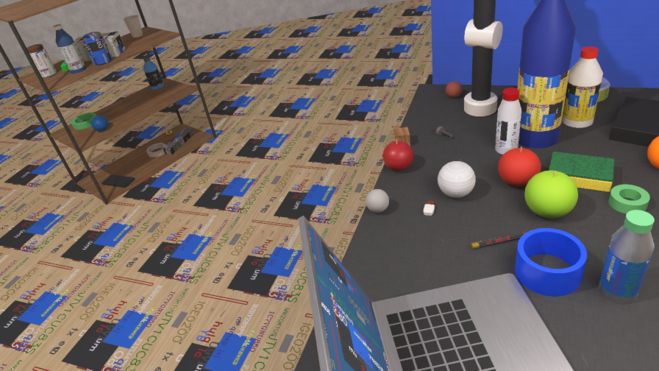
Q1. So how far away from us is the ball near (377, 200) in this picture? [cm] A rough figure will do.
A1. 87

Q2. So how far away from us is the bottle near (582, 90) in this picture? [cm] A rough figure will do.
A2. 97

Q3. So how far away from us is point (554, 359) in this picture? [cm] A rough figure will do.
A3. 60

Q4. So how far away from us is point (376, 123) in this picture? [cm] A rough figure will do.
A4. 238

